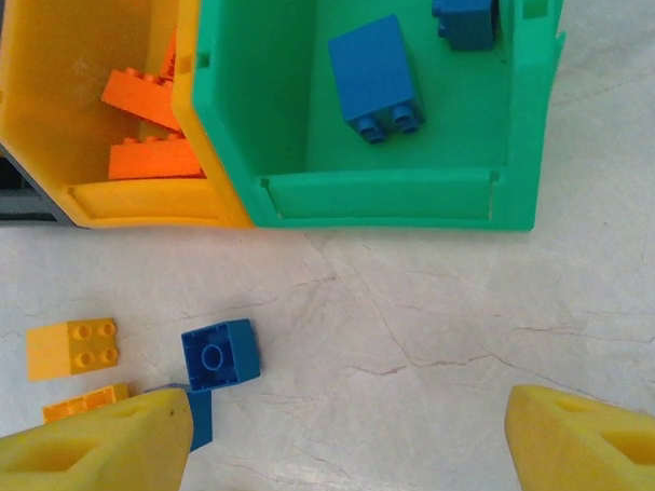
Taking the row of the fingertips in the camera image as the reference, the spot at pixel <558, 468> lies below it.
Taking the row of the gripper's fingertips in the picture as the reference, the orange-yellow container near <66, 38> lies above it.
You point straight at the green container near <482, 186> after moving 2 in to the right and 1 in up.
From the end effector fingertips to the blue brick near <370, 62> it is 6 in.
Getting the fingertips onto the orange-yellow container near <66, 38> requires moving 6 in to the left, 3 in up and 7 in forward.
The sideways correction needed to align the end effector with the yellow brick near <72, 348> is 6 in to the left.
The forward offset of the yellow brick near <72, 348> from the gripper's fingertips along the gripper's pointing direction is 5 in.
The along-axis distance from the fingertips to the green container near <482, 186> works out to 3 in.
